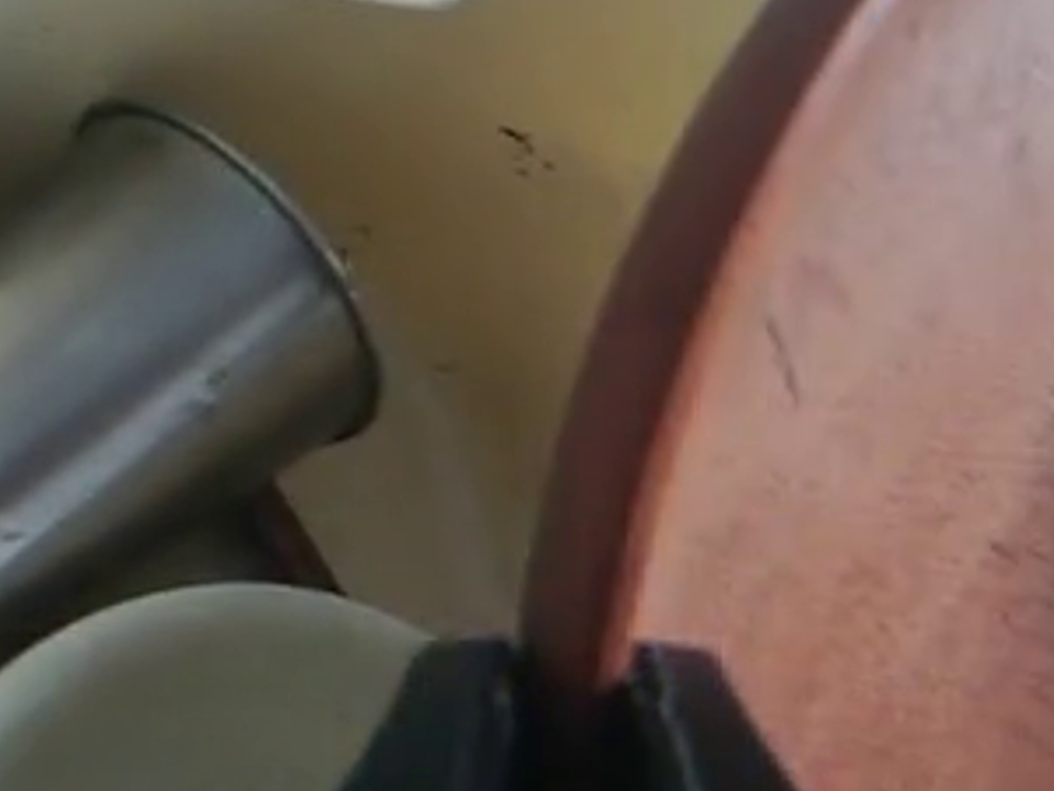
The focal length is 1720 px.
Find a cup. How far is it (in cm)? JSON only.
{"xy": [117, 358], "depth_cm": 28.6}
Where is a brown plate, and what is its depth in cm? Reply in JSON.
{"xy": [1024, 320], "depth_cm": 16.5}
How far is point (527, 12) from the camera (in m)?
0.330
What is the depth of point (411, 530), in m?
0.374
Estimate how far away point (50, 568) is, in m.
0.281
